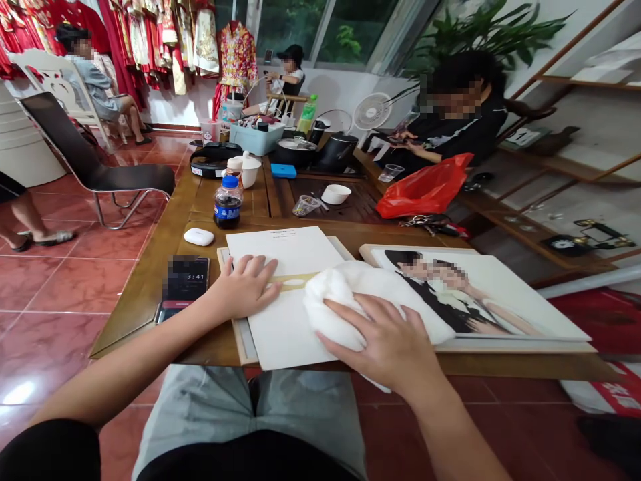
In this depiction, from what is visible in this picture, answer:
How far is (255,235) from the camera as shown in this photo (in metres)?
0.42

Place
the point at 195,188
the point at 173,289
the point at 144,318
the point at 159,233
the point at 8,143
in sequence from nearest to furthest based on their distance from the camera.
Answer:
1. the point at 144,318
2. the point at 173,289
3. the point at 159,233
4. the point at 195,188
5. the point at 8,143

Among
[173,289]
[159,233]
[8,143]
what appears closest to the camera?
[173,289]

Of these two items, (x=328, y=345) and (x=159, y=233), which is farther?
(x=159, y=233)

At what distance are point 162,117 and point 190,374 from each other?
3992 mm

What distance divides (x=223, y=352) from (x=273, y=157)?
3.112 ft

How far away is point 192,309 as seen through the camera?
23.3 centimetres

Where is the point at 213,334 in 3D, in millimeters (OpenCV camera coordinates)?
(-151, 187, 281)

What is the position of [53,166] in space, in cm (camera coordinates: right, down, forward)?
(-203.1, -81.7, 107.0)

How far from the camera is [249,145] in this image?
839 millimetres

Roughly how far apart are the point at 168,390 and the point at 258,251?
39.1 cm

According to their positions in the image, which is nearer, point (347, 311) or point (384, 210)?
point (347, 311)

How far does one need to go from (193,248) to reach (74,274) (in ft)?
3.79

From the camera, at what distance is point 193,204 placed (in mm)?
504

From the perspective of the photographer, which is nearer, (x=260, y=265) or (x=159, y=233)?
(x=260, y=265)

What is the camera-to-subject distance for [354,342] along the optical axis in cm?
27.7

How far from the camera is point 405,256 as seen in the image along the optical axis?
525 mm

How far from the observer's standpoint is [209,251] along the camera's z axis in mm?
403

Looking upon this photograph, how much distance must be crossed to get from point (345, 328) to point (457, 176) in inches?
25.32

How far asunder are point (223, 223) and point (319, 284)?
0.28 m

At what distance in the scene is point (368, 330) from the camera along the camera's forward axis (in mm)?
283

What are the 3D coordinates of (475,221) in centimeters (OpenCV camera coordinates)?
(99.3, -17.0, 204.7)

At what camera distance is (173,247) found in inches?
14.83
